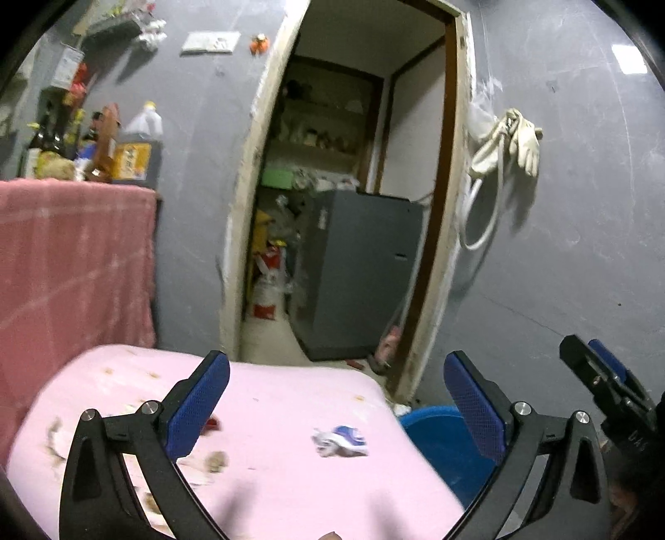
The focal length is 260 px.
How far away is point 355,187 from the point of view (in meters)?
1.911

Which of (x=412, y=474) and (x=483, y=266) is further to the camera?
(x=483, y=266)

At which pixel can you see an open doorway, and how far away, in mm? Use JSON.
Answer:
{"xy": [345, 216], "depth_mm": 1088}

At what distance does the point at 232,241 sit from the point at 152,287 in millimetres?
258

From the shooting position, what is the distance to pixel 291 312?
5.329 ft

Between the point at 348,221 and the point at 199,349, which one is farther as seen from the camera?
the point at 348,221

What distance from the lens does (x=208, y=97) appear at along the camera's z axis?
1.678ft

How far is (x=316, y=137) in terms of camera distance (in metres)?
1.807

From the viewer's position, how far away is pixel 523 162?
1.775 feet

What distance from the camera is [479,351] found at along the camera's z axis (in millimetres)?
792

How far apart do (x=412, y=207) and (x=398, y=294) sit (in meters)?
0.455

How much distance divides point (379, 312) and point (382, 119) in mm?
1553

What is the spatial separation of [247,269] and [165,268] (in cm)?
92.8

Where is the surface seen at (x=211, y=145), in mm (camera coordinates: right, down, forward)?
(-332, -362, 562)

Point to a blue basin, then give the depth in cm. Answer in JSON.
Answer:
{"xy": [441, 440], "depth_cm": 42.2}

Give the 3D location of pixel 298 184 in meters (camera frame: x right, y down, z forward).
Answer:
(-0.258, -0.688, 1.744)

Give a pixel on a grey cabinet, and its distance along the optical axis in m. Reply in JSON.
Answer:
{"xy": [362, 274], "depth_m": 1.191}

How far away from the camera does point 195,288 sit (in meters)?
0.650

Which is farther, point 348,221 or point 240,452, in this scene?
point 348,221

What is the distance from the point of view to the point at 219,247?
648 millimetres

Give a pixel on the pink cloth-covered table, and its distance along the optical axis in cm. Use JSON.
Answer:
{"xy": [270, 399], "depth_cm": 28.4}
